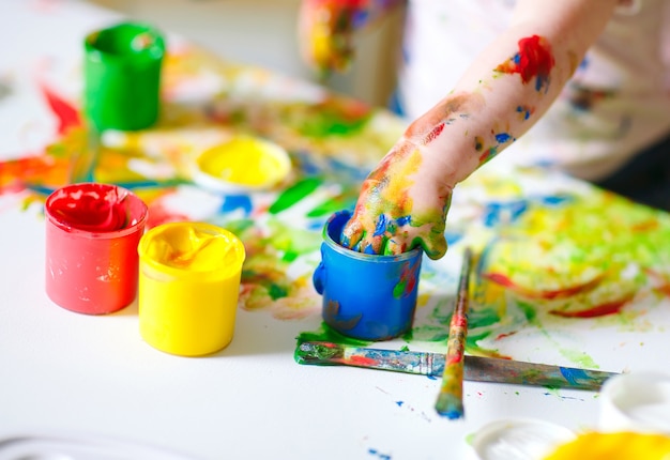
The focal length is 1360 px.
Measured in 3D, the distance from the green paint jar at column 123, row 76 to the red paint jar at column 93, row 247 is 8.3 in.
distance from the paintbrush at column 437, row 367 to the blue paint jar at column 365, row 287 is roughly 2.3 in
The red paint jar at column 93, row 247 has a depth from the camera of 28.6 in.
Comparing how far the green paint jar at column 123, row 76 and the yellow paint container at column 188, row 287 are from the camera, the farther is the green paint jar.
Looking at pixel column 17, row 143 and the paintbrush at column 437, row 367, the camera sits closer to the paintbrush at column 437, row 367.
